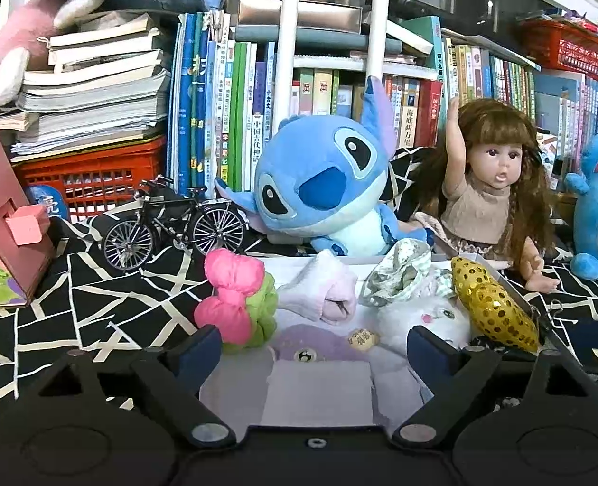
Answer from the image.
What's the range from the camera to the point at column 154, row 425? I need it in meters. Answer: 0.057 m
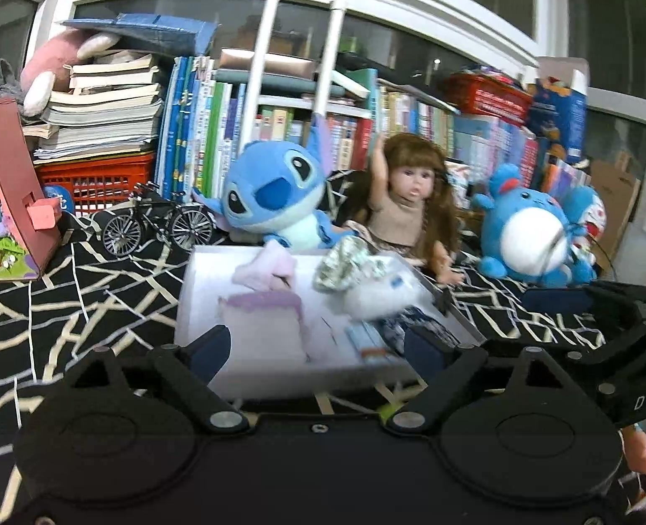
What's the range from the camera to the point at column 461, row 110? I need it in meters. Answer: 0.644 m
